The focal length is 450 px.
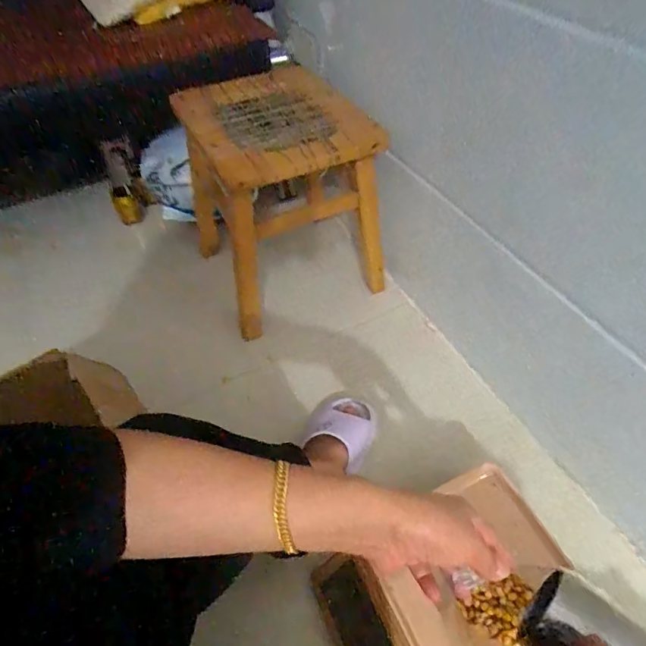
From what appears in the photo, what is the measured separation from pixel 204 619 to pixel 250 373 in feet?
1.420

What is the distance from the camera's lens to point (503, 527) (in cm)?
59.9

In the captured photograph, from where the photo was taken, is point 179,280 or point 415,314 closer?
point 415,314

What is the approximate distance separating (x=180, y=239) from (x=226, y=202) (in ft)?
0.761

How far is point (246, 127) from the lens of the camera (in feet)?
2.588

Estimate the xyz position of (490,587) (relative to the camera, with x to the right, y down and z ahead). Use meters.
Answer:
(0.202, 0.319, 0.539)

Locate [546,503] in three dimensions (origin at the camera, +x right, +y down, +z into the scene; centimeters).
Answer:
(38.4, 30.9, 76.7)

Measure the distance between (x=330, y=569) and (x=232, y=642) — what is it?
15.8 centimetres

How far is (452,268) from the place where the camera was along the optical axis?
0.942 m

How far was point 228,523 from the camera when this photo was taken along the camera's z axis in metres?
0.296

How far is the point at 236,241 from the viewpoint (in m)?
1.098

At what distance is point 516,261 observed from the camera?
0.845 meters

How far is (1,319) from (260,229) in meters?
0.886

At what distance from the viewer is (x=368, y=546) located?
0.306 meters

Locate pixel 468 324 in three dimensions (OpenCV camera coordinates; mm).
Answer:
(306, 4, 935)

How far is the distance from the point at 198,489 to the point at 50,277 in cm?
120.7

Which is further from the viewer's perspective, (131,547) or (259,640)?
(259,640)

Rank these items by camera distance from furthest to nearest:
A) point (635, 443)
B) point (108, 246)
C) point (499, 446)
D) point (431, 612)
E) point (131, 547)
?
1. point (108, 246)
2. point (499, 446)
3. point (635, 443)
4. point (431, 612)
5. point (131, 547)

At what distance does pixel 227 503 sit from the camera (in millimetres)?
296

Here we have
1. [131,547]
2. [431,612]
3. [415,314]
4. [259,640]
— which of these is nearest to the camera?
[131,547]

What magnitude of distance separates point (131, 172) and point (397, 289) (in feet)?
2.448

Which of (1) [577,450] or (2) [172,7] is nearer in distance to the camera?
(1) [577,450]

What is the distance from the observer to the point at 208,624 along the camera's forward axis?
60.1 cm
